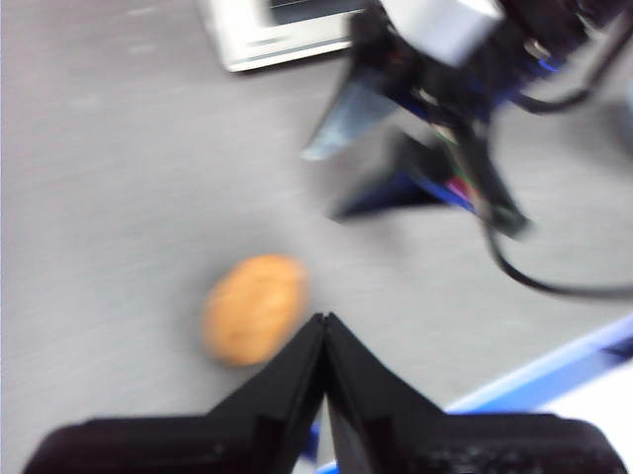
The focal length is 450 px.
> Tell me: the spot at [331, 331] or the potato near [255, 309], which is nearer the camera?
the spot at [331, 331]
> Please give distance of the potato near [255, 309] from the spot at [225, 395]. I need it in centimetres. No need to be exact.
approx. 8 cm
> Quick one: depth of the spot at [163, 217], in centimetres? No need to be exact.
approx. 44 cm
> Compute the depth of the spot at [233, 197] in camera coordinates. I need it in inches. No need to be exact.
approx. 18 in
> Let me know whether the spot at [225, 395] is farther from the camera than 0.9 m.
nope
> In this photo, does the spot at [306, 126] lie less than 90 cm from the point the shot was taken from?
yep
